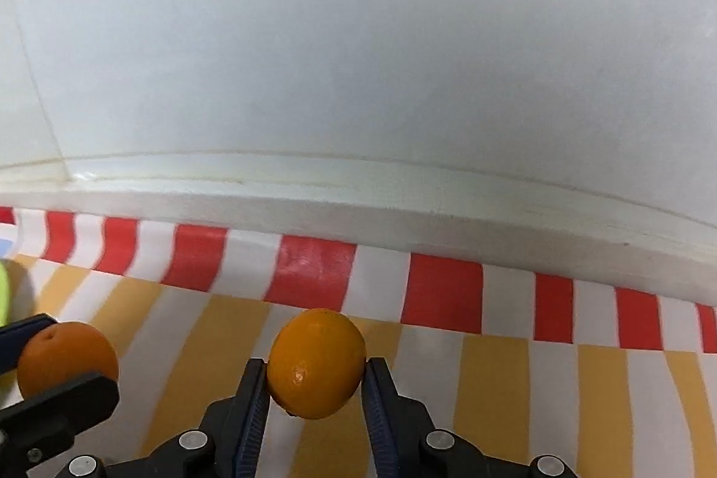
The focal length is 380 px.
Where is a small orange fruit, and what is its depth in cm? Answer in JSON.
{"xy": [318, 356], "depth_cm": 10.5}
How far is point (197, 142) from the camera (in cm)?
20.8
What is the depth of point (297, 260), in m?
0.215
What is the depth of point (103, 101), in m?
0.196
